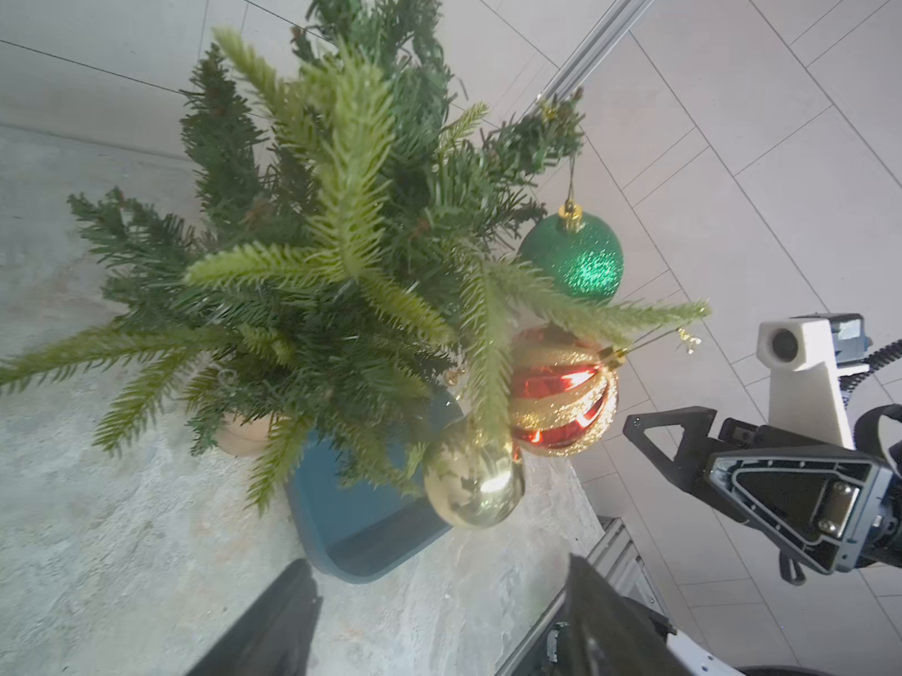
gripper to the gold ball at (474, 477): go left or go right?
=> The answer is right.
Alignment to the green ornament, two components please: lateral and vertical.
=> The offset is 63mm right and 47mm up.
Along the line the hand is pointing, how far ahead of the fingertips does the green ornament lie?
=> Something like 127mm.
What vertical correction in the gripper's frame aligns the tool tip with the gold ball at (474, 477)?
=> You'd move 51mm down.
